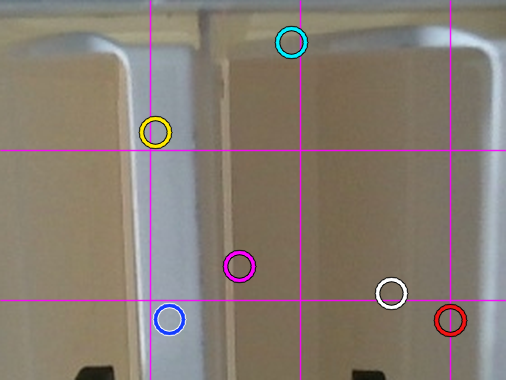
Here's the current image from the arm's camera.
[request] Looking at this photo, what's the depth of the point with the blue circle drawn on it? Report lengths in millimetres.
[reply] Around 131 mm
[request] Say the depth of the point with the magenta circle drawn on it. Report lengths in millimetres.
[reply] Around 435 mm
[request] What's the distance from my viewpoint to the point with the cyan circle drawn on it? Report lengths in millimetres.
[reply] Around 147 mm
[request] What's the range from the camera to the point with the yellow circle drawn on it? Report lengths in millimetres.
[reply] Around 126 mm
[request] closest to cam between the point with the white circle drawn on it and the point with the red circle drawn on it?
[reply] The point with the red circle drawn on it
